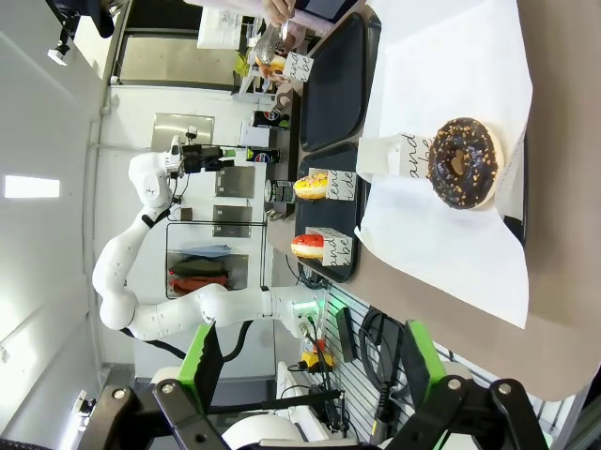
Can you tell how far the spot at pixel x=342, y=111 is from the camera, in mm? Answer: I'd say 645 millimetres.
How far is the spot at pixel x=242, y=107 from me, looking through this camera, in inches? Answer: Estimated at 116.4 inches.
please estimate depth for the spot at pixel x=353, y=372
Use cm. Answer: Depth: 87.5 centimetres.
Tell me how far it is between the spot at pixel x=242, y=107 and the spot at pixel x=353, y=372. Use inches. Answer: Around 105.2 inches, point to point.
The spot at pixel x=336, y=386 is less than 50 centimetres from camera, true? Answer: No
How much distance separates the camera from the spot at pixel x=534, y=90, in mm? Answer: 252 millimetres, roughly.
